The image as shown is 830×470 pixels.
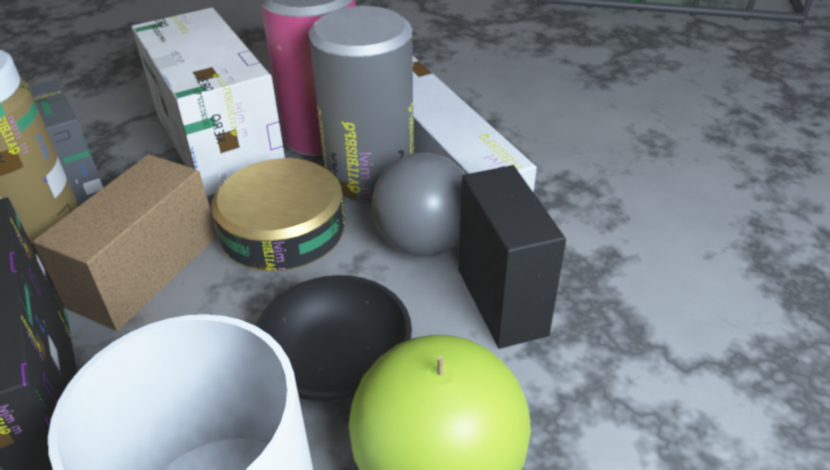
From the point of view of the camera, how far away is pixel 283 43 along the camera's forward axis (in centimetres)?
49.1

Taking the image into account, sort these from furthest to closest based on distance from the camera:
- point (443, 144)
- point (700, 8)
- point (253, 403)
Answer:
point (700, 8), point (443, 144), point (253, 403)

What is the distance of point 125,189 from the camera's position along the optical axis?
0.433 metres

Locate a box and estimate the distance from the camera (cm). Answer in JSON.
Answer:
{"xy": [209, 94], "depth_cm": 47.3}

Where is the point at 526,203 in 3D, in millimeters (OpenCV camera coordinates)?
(60, -17, 385)

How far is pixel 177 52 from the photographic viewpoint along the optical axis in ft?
1.685

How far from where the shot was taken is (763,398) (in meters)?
0.382

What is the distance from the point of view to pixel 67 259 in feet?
1.289

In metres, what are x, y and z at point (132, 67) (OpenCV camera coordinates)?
(-0.266, -0.158, 0.668)

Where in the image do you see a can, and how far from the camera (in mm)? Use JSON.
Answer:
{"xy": [363, 94], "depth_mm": 448}

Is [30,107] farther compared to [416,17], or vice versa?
[416,17]

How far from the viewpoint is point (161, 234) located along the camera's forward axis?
1.420 ft

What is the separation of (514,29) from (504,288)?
1.373 ft

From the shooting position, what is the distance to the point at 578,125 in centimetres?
58.3

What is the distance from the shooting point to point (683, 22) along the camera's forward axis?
2.379 feet

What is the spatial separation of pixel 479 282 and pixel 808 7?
0.522 meters

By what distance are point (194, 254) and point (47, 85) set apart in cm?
16.6

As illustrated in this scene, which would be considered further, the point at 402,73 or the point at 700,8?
the point at 700,8

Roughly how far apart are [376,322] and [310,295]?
4.2cm
